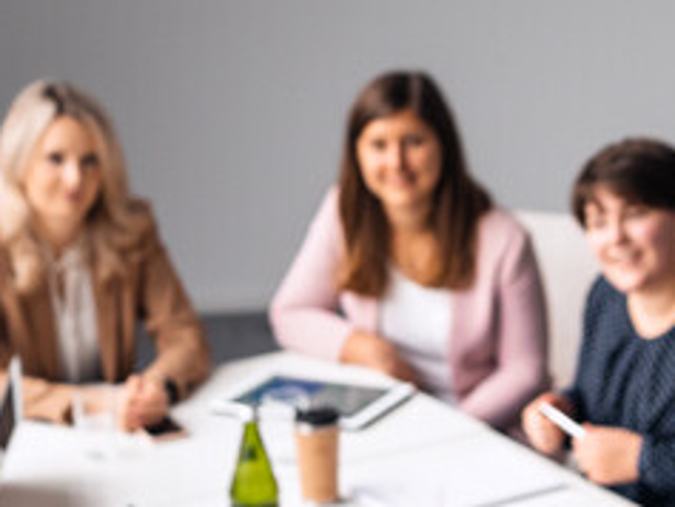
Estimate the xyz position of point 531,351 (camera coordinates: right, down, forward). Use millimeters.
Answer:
(436, 221, 4081)

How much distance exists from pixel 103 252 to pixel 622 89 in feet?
11.6

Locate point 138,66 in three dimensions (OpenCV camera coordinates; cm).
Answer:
(-73, -69, 696)

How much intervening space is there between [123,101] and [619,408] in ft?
12.2

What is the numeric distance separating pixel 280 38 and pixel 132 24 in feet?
1.79

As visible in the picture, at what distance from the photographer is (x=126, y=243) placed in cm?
413

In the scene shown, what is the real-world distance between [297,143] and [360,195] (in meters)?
2.96

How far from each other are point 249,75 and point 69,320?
10.1ft

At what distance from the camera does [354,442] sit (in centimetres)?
357

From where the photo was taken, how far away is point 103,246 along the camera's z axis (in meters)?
4.08

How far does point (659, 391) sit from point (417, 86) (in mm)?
909

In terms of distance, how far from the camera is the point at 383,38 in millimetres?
7028

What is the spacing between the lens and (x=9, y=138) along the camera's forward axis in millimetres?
4029

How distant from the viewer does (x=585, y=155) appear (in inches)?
283

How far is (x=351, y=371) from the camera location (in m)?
4.03

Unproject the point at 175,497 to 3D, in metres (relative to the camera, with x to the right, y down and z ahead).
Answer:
(-0.29, 0.44, 3.33)

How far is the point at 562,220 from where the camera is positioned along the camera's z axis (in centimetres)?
434

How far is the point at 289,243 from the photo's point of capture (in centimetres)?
716
